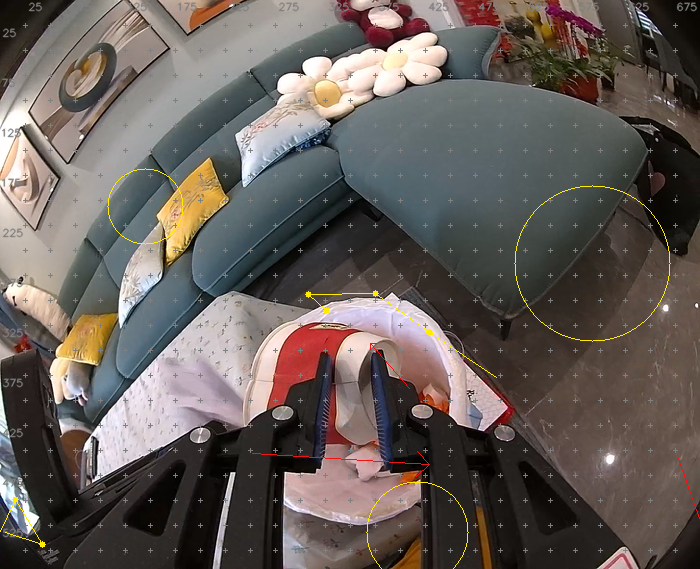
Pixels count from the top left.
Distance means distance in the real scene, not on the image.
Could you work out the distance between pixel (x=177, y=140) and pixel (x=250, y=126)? 47.7 centimeters
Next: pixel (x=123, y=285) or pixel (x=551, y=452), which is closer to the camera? pixel (x=551, y=452)
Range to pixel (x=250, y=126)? 104.2 centimeters
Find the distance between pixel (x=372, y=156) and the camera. 69.5 centimeters
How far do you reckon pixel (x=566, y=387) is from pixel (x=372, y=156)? 80.9 centimeters
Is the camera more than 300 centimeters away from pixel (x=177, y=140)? no
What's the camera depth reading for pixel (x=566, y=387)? 49.2 centimeters
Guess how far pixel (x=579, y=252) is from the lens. 36.2 centimeters
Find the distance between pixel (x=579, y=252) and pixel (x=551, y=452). 45.9 centimeters
